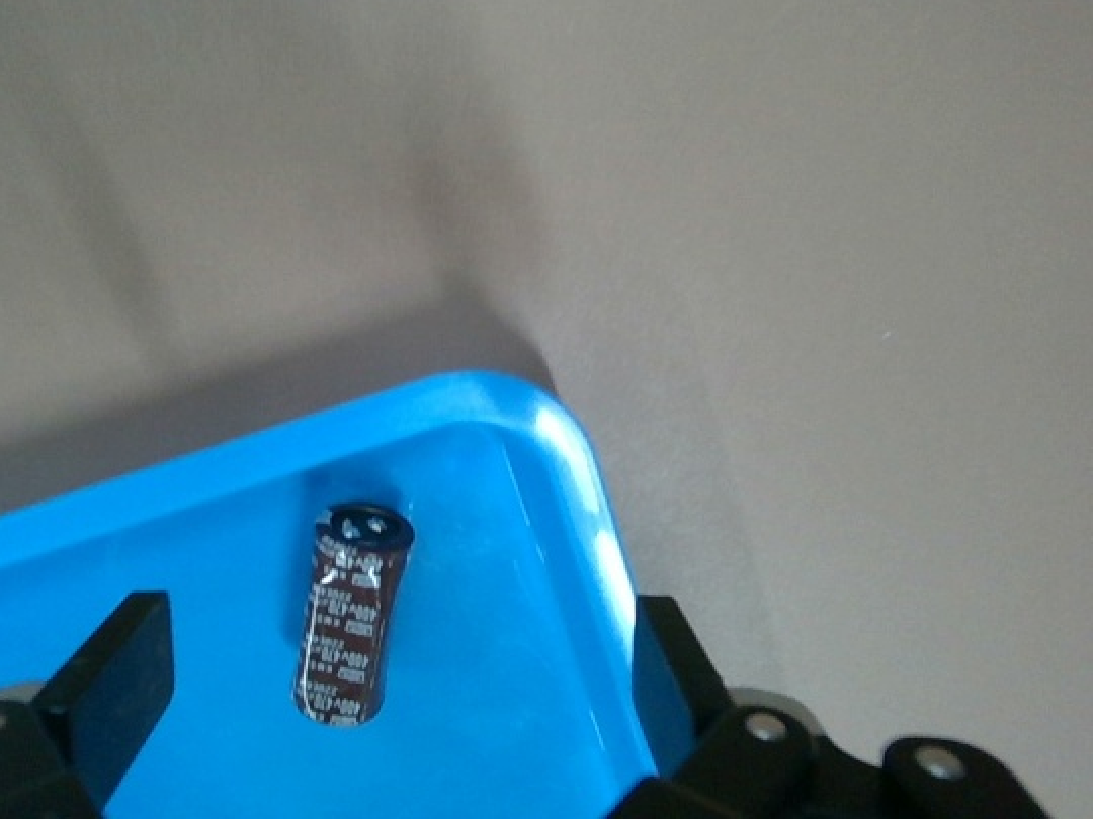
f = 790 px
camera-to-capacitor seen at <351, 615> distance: 22.4 centimeters
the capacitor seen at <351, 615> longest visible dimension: 6.7 centimeters
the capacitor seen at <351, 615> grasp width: 2.5 centimeters
